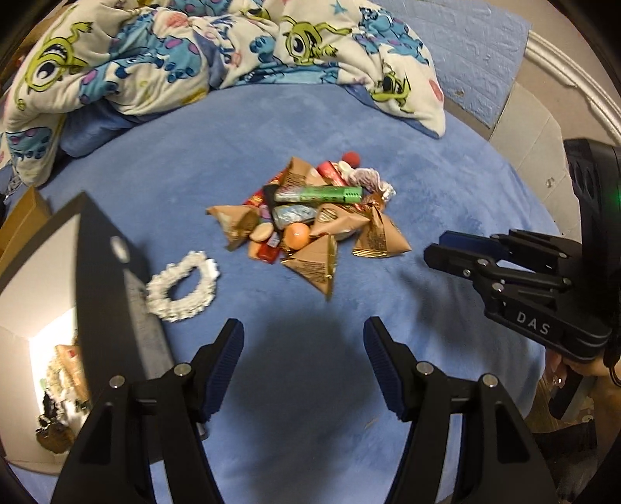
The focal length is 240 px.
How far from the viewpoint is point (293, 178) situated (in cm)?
23.2

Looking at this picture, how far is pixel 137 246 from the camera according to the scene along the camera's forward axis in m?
0.243

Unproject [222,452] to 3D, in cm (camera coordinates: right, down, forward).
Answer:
(-7.0, 16.6, 14.6)

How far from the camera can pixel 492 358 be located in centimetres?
17.8

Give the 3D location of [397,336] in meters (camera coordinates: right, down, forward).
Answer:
(0.085, 0.070, 0.196)

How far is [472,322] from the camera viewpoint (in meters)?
0.199

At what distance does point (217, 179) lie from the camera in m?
0.292

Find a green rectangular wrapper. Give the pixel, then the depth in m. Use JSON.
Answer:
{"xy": [318, 194], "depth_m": 0.215}

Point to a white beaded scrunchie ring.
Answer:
[182,287]

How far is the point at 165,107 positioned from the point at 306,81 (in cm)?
33.9

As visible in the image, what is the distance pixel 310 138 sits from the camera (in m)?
0.335

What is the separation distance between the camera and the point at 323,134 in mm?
341

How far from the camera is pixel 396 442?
0.499 feet

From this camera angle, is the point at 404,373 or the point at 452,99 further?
the point at 452,99

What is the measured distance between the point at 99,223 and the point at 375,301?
0.256 metres

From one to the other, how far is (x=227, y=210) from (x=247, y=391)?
0.540 feet

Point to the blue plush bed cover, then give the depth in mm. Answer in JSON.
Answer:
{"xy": [446, 202], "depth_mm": 264}

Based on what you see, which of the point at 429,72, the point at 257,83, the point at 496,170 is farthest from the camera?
the point at 257,83

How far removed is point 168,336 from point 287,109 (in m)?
0.419

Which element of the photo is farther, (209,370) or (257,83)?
(257,83)
